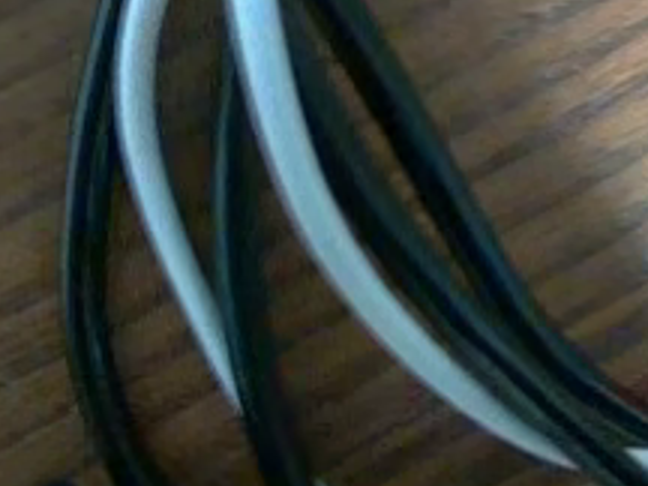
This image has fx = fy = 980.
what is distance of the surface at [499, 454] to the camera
11 centimeters
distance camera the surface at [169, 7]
10 centimeters
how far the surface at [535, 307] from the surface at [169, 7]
5 centimeters
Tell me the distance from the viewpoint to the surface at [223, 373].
10 centimeters
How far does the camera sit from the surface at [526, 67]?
10 centimeters
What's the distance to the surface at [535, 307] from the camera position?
10 centimeters
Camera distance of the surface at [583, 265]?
10 centimeters
